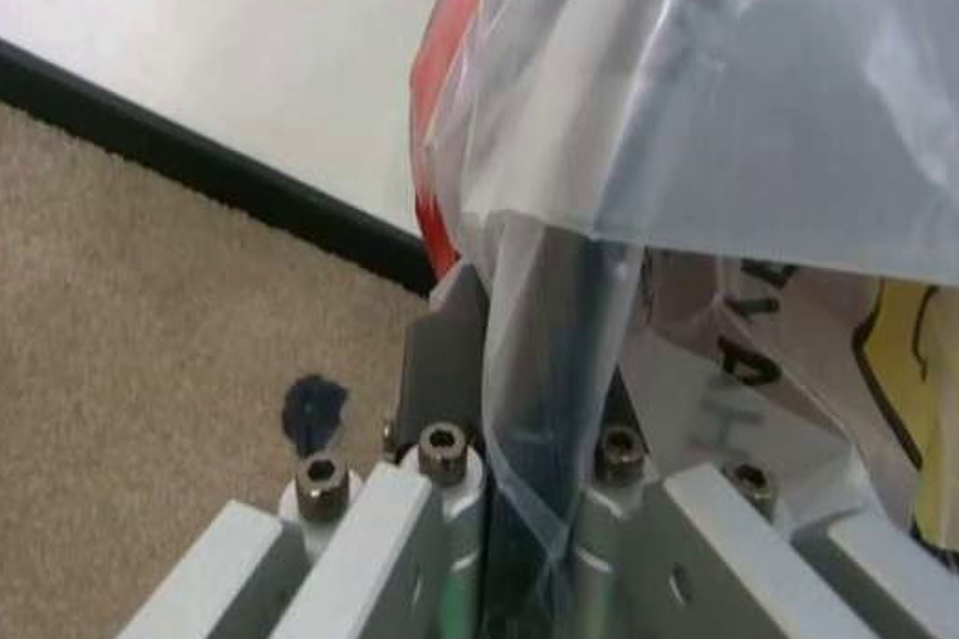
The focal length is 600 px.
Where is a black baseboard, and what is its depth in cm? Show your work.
Location: (133, 133)
Edge pixels: (130, 160), (153, 112)
Apparent span = √((153 − 130)² + (160 − 112)²) = 53 px
True span ≈ 4.5 cm
Depth = focal length × true span / apparent span = 600 × 4.5 / 53 = 50.9 cm
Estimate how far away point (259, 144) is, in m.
0.517
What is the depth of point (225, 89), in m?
0.490
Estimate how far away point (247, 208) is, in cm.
55.2
